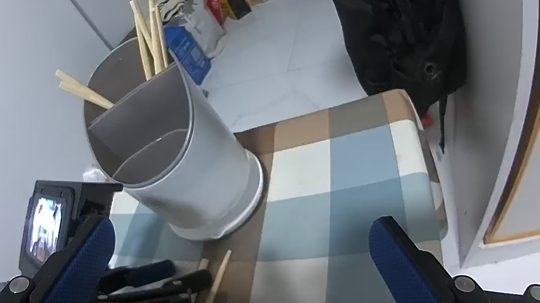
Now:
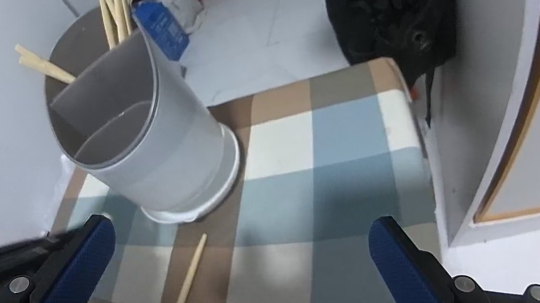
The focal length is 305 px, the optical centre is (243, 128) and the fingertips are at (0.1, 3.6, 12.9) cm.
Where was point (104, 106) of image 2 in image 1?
[141, 132]
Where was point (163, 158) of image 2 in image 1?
[195, 181]
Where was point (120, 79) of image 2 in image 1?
[157, 108]
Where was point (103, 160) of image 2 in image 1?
[139, 180]
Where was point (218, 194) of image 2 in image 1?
[243, 214]
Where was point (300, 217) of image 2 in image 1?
[317, 235]
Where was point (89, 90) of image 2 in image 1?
[127, 116]
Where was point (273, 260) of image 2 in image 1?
[292, 273]
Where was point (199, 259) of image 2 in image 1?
[223, 273]
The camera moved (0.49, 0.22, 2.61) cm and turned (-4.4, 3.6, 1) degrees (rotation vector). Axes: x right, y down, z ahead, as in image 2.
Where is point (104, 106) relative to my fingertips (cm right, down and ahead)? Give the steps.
In image 1: (141, 132)
Lens distortion: too large to triangulate
Depth ~ 23.7 cm
Right of the camera ~ -11.7 cm
Down from the camera ~ -1.8 cm
From the fingertips = (right, down, depth) - fingertips = (-11.7, -1.8, 23.7) - (0.1, 3.6, 12.9) = (-11.8, -5.4, 10.8) cm
Would the fingertips close on that exact spot? no
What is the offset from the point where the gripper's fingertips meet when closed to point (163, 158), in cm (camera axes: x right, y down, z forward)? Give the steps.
In image 1: (195, 181)
Lens distortion: too large to triangulate
Depth ~ 20.9 cm
Right of the camera = (x - centre x) * depth / focal length = (163 - 243) * 20.9 / 305 = -5.5 cm
Down from the camera = (y - centre y) * depth / focal length = (158 - 128) * 20.9 / 305 = 2.1 cm
From the fingertips = (right, down, depth) - fingertips = (-5.5, 2.1, 20.9) - (0.1, 3.6, 12.9) = (-5.6, -1.5, 8.0) cm
Would the fingertips close on that exact spot? no
